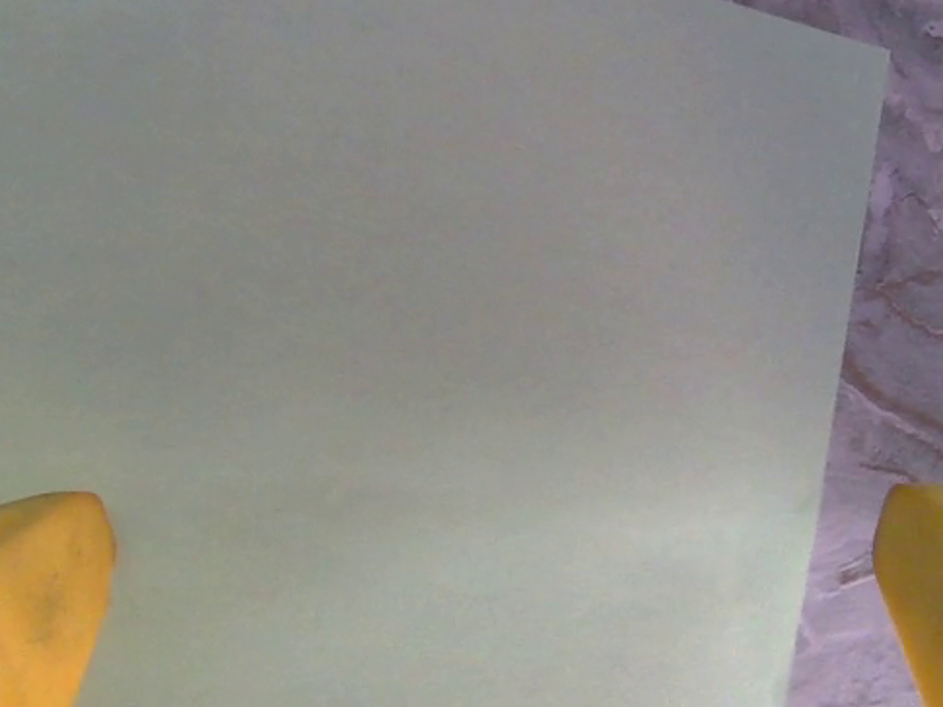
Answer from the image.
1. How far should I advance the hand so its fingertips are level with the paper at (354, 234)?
1.3 inches
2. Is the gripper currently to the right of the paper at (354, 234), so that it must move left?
yes
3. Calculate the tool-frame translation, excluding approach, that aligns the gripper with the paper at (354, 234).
0.8 inches left; 1.0 inches up
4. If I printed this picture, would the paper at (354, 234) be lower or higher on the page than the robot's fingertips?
higher
